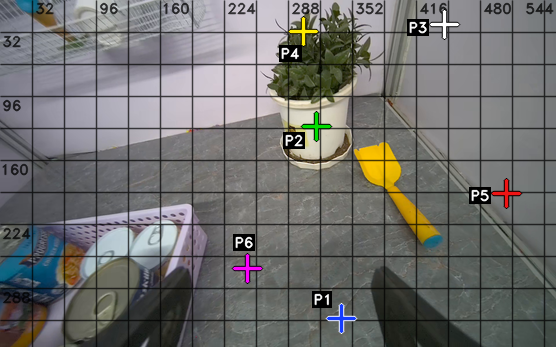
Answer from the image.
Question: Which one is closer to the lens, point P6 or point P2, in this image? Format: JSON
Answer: {"value": "point P6"}

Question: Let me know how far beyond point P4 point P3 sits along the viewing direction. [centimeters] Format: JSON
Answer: {"value_cm": 6.2}

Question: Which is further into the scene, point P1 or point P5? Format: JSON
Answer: {"value": "point P5"}

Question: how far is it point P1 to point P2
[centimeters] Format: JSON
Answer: {"value_cm": 27.6}

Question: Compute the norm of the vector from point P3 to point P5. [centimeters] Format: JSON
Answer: {"value_cm": 31.5}

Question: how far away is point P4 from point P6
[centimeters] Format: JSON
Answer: {"value_cm": 36.7}

